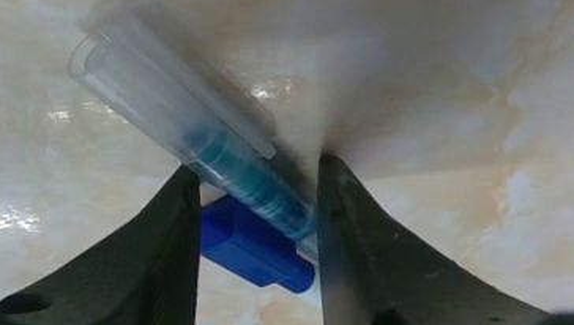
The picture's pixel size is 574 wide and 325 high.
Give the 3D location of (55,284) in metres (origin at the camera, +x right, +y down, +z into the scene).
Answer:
(-0.028, 0.015, 0.083)

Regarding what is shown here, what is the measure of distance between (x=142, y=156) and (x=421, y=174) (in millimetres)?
61

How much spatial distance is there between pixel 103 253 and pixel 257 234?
6.4cm

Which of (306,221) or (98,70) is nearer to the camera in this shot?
(98,70)

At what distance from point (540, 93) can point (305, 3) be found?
0.052 metres

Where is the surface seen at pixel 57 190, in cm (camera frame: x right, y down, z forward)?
(-5.3, 0.6, 15.6)

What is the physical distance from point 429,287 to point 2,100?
9.1 cm

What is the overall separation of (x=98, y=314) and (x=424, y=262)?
1.67 inches

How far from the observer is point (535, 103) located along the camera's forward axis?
13.5cm

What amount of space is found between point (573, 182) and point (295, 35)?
0.079 m

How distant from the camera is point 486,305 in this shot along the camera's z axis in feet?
0.247

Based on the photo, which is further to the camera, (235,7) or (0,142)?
(0,142)

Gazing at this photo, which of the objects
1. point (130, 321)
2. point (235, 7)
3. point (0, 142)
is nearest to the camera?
point (130, 321)

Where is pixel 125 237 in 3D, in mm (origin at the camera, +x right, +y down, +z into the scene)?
(-23, 11, 99)

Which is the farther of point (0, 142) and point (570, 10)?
point (0, 142)

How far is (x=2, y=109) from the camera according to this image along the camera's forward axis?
0.435 ft

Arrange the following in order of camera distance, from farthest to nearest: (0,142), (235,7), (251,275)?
(251,275), (0,142), (235,7)

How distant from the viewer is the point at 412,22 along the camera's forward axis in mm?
117

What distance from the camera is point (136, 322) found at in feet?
0.228

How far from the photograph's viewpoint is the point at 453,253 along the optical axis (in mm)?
183

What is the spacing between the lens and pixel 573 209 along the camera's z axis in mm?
167

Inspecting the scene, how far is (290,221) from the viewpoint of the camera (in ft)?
0.500

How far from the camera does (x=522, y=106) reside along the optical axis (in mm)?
136
